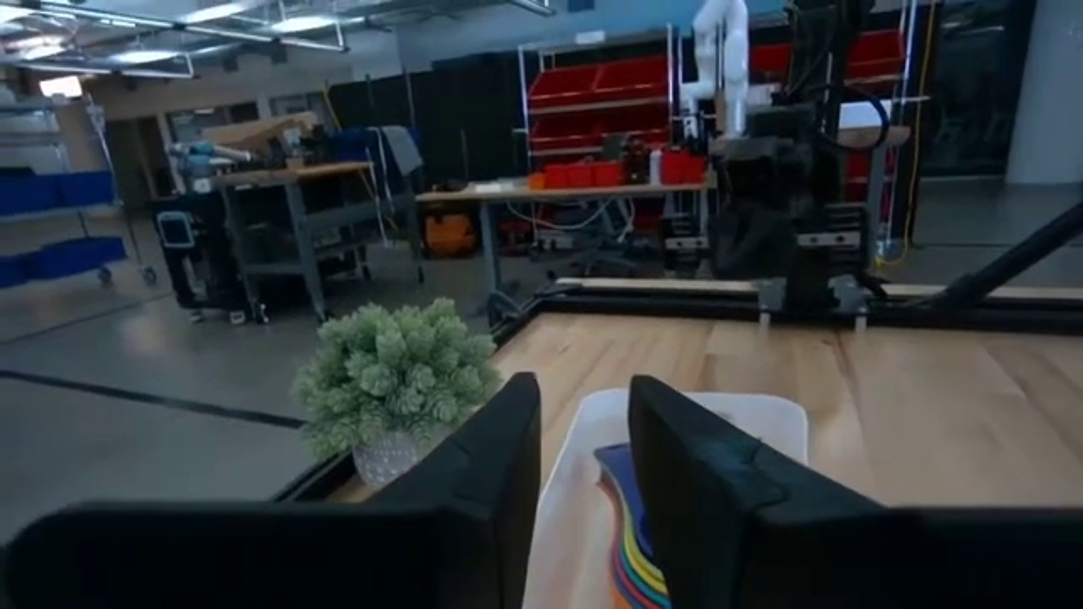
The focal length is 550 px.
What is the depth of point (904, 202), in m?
3.432
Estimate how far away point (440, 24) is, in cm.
467.2
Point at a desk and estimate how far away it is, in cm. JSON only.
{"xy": [923, 398], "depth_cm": 48.4}
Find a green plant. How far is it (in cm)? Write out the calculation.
Pixel: (398, 371)
Opposite edges: (308, 444), (461, 317)
Span in pixels = sqrt((461 - 308)**2 + (444 - 317)**2) = 199 px
Real span ~ 13.1 cm
Distance from the camera = focal length * real span / span in pixels = 550 * 13.1 / 199 = 36.2 cm
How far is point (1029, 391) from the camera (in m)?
0.481
